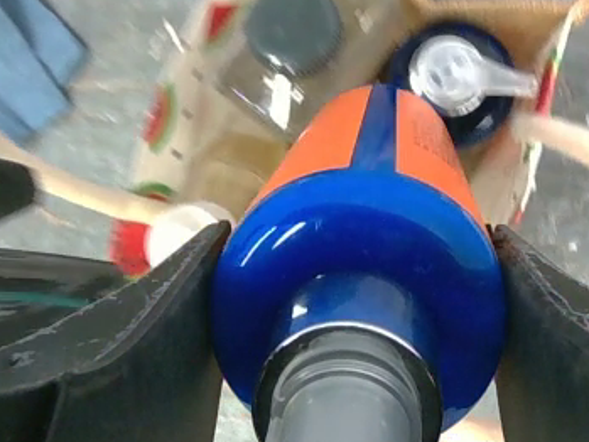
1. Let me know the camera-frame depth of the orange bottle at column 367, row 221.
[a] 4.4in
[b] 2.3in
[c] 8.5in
a
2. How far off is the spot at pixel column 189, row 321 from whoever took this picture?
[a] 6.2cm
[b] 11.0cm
b
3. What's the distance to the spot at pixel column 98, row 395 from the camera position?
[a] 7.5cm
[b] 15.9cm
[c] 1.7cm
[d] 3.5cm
a
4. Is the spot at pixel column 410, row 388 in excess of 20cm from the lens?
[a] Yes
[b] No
b
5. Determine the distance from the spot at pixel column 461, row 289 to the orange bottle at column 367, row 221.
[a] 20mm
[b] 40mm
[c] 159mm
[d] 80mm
a
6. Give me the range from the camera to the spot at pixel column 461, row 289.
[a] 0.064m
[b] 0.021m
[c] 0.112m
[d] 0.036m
c
